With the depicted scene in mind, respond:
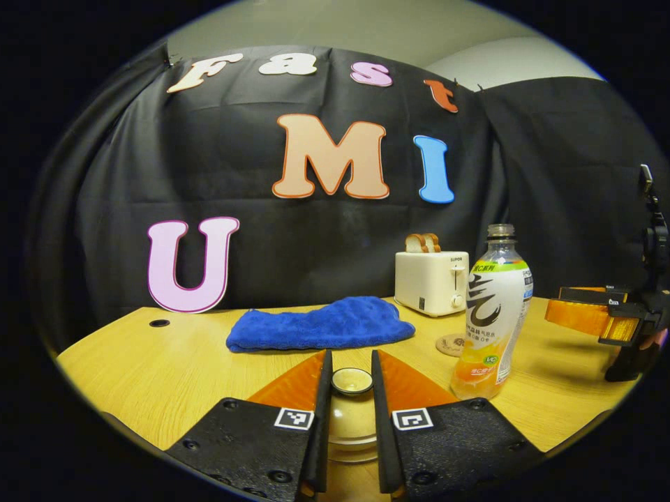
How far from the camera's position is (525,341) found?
11.23 inches

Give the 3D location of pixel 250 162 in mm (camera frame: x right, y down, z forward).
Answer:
(-309, -359, 709)

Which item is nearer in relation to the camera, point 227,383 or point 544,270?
point 227,383

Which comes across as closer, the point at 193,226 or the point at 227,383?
the point at 227,383

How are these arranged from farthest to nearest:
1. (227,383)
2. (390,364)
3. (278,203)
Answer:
1. (278,203)
2. (227,383)
3. (390,364)

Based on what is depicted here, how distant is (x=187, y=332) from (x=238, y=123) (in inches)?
32.41

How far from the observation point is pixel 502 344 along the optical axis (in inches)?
5.87

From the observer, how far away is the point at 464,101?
0.970m

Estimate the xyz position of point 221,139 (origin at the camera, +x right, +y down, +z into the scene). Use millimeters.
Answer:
(-446, -482, 680)

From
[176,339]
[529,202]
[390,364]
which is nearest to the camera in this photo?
[390,364]

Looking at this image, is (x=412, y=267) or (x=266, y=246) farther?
(x=266, y=246)

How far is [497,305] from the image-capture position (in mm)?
157

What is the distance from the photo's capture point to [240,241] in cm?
72.0

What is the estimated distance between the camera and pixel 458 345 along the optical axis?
34.2 centimetres

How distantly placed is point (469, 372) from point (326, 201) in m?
0.713

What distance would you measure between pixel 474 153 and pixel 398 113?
49.8cm

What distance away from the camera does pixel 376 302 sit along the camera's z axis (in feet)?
1.874

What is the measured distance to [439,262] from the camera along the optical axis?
539 millimetres

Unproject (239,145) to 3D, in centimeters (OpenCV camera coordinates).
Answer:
(-36.6, -44.4, 69.3)

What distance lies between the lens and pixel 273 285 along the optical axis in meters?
0.754

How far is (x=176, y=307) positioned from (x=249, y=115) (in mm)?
841

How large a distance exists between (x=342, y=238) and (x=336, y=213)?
0.334 feet

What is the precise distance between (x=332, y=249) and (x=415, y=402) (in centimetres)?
73.0
